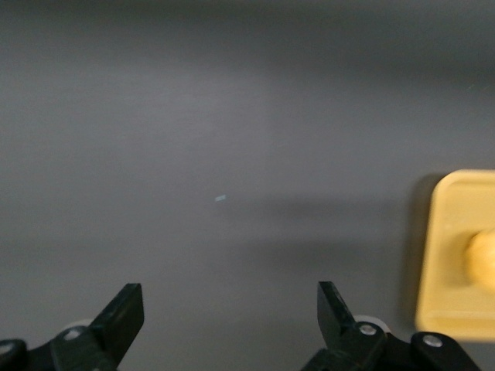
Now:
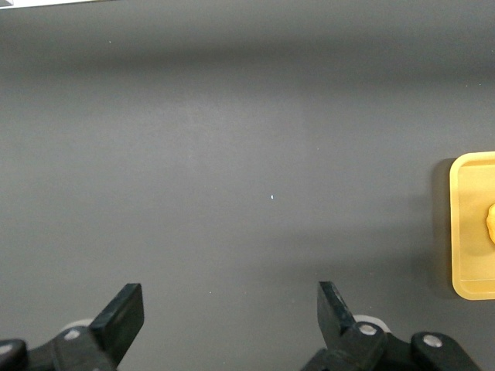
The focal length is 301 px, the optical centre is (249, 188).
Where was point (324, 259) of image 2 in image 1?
[276, 275]
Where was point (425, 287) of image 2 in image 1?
[387, 315]
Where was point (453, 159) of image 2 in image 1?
[442, 175]
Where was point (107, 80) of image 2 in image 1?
[18, 22]
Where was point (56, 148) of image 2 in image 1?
out of view
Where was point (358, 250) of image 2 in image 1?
[317, 269]
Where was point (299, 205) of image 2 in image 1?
[253, 209]
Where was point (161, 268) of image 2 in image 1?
[81, 267]
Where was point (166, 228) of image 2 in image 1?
[90, 221]
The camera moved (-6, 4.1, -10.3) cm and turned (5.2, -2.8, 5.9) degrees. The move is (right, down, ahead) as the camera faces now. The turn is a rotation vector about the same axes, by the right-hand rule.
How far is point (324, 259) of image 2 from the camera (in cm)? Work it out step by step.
In image 1: (276, 275)
Lens distortion: small
With the camera's turn undone = (276, 275) rotated by (-5.2, 2.8, -5.9) degrees = (303, 302)
Disparity in y = 302 - 259 = 43 px
Pixels from centre = 302 - 188 = 114 px
Depth = (focal length · move down - pixels from centre · move ahead) / disparity = (301 · 4.1 - 114 · (-10.3)) / 43 = (1234.1 - (-1174.2)) / 43 = 2408.3 / 43 = 56.0 cm
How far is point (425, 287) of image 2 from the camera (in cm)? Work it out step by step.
In image 1: (387, 315)
Lens distortion: small
With the camera's turn undone = (387, 315) rotated by (-5.2, 2.8, -5.9) degrees = (426, 335)
Disparity in y = 335 - 287 = 48 px
Pixels from centre = 335 - 188 = 147 px
Depth = (focal length · move down - pixels from centre · move ahead) / disparity = (301 · 4.1 - 147 · (-10.3)) / 48 = (1234.1 - (-1514.1)) / 48 = 2748.2 / 48 = 57.3 cm
